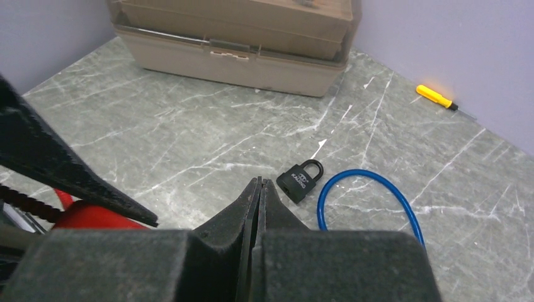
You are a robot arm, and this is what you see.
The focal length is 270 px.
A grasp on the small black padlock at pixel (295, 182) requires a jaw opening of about 5.1 centimeters.
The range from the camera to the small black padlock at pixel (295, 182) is 47.8 centimeters.
